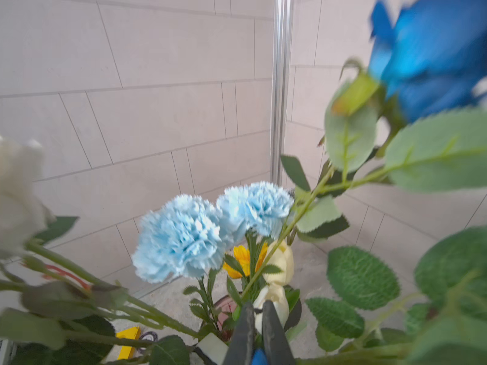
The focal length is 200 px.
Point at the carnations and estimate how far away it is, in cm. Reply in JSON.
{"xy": [180, 241], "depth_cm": 13.7}
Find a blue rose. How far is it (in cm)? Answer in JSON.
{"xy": [441, 57], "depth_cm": 8.0}
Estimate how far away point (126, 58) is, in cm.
38.3
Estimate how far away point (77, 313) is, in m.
0.124
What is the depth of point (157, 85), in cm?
42.7
